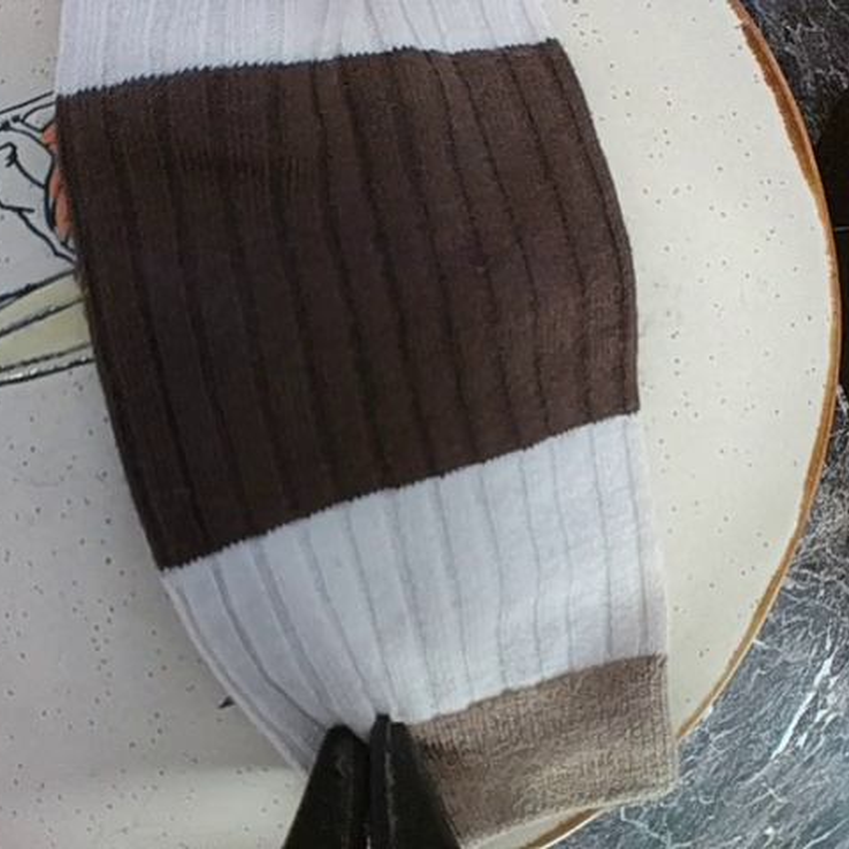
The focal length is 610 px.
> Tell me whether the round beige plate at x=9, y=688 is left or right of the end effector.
left
